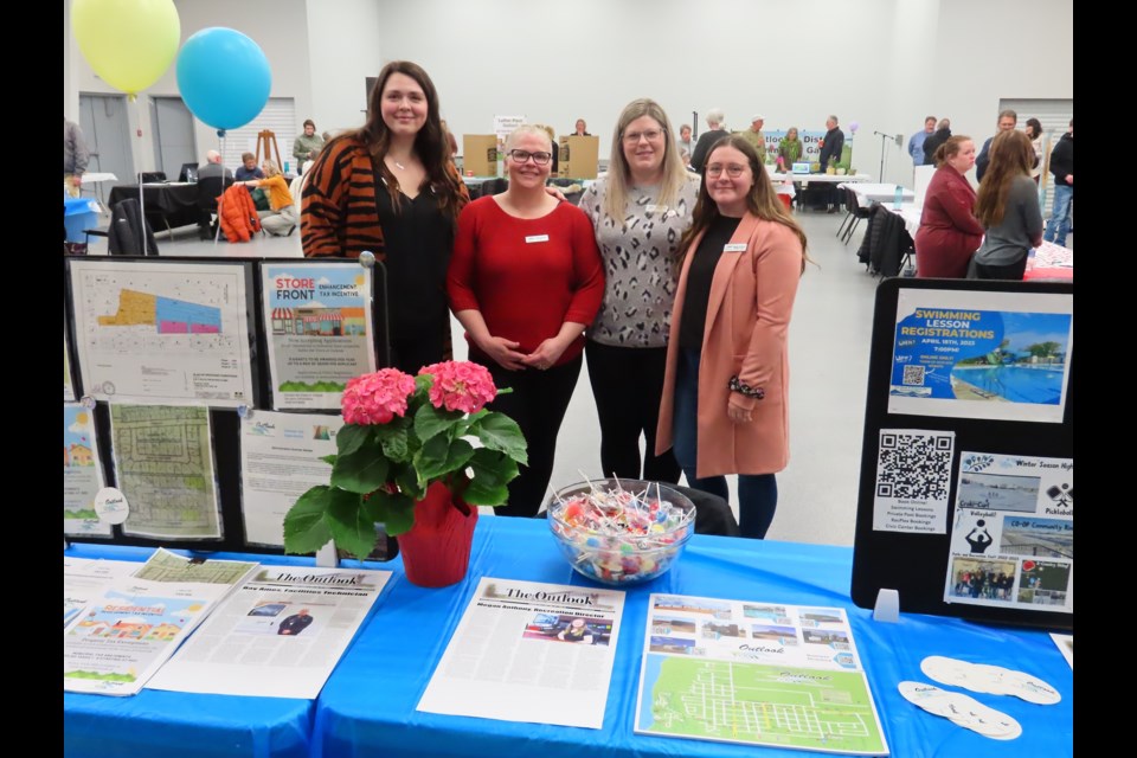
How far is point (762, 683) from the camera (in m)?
1.092
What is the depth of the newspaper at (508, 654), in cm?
113.4
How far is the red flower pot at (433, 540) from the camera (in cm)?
130.0
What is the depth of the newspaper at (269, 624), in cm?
118.5
